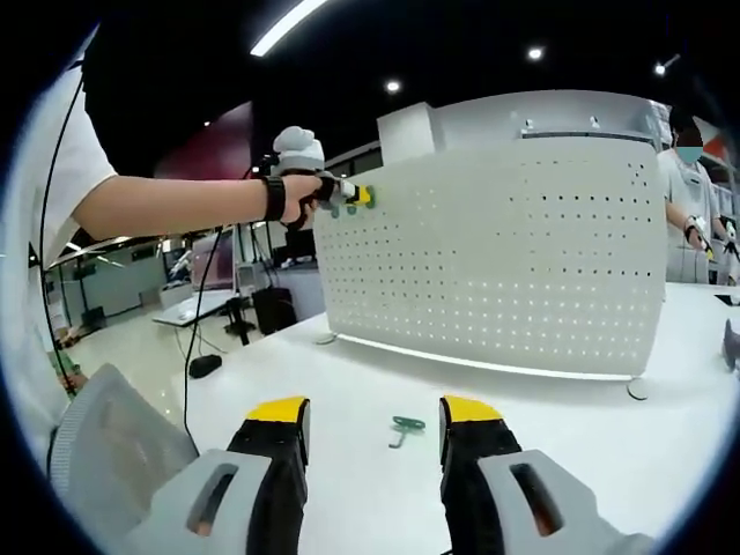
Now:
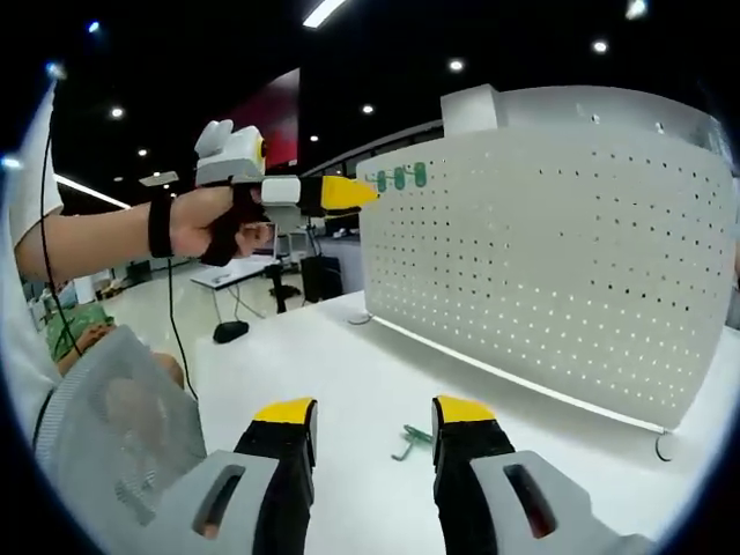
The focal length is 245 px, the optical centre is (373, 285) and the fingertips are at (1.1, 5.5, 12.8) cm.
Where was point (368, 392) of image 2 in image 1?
[350, 398]
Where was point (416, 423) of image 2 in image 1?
[402, 415]
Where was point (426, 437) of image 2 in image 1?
[416, 424]
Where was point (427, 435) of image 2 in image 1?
[417, 421]
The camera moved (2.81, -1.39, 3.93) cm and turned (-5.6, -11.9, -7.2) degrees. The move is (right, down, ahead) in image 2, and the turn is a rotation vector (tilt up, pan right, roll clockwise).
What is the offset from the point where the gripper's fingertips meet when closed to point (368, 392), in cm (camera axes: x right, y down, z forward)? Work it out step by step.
In image 1: (350, 398)
Lens distortion: too large to triangulate
Depth by eye: about 33.9 cm
Right of the camera: about -0.8 cm
Down from the camera: about 15.8 cm
Offset = (right, down, depth) - fingertips = (-0.8, 15.8, 33.9) - (1.1, 5.5, 12.8) = (-1.9, 10.3, 21.1) cm
Is that point where the fingertips would close? no
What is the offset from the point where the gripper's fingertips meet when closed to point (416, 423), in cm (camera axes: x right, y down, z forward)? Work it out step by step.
In image 1: (402, 415)
Lens distortion: too large to triangulate
Depth by eye: about 27.1 cm
Right of the camera: about 5.4 cm
Down from the camera: about 17.5 cm
Offset = (right, down, depth) - fingertips = (5.4, 17.5, 27.1) - (1.1, 5.5, 12.8) = (4.3, 12.0, 14.3) cm
Is that point where the fingertips would close? no
